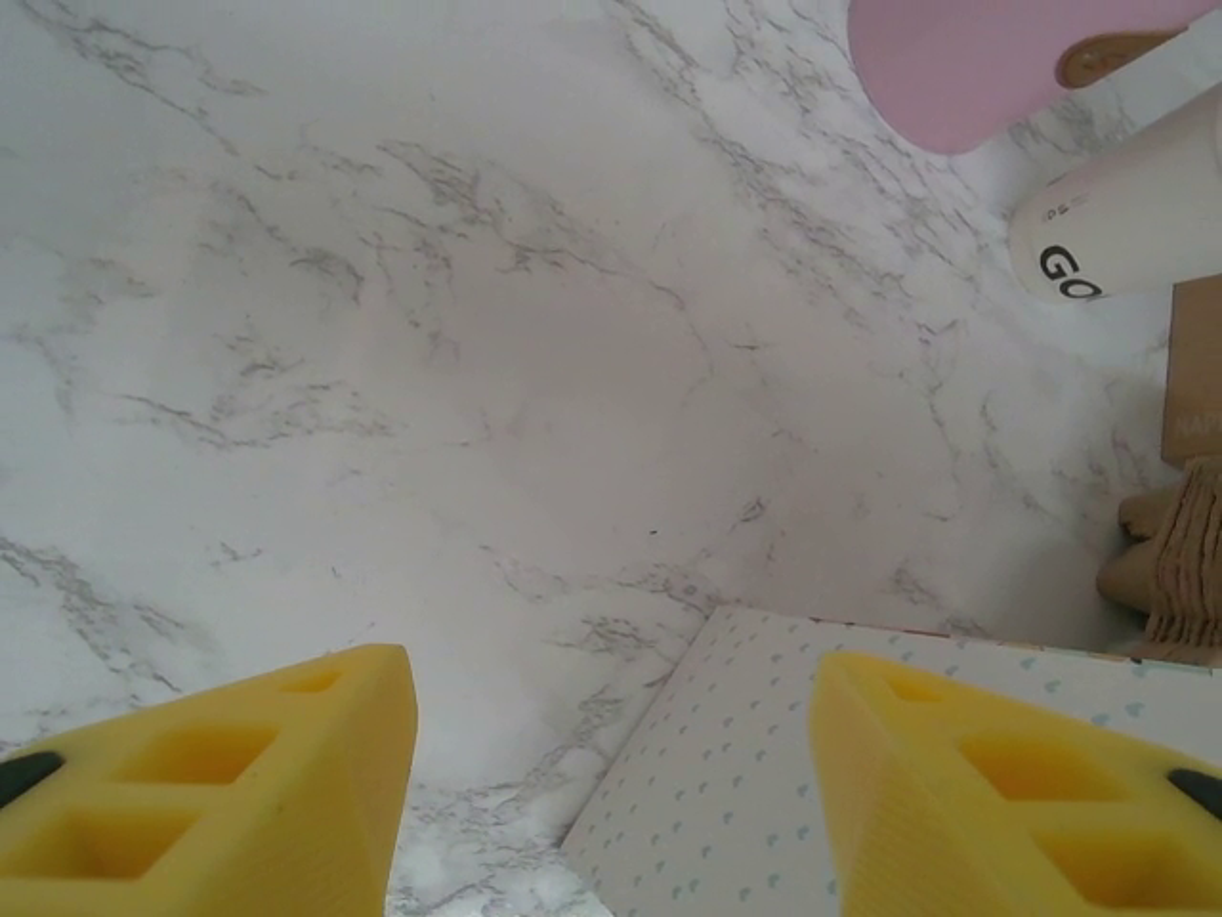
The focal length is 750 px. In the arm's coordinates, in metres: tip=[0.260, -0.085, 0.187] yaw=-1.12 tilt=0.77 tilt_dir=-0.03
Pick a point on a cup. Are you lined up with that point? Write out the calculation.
Cup: pixel (1129, 201)
Spot straight below the gripper: (403, 614)
Offset right in the image: about 0.300 m
Offset up in the image: about 0.185 m
Image right, in the arm's axes = (cos(yaw), sin(yaw)) = (cos(-1.12), sin(-1.12)) = (0.436, -0.900)
Image up, in the arm's axes = (-sin(yaw), cos(yaw)) = (0.900, 0.436)
Move = offset right * image right + offset up * image up = 0.300 * (0.436, -0.900) + 0.185 * (0.900, 0.436) = (0.297, -0.189) m
New position = tip + move = (0.260, -0.085) + (0.297, -0.189) = (0.557, -0.274) m
Distance to move = sqrt(0.297^2 + (-0.189)^2) = 0.352 m
Lined up (within 0.02 m)? 0.352 >= 0.02, so no
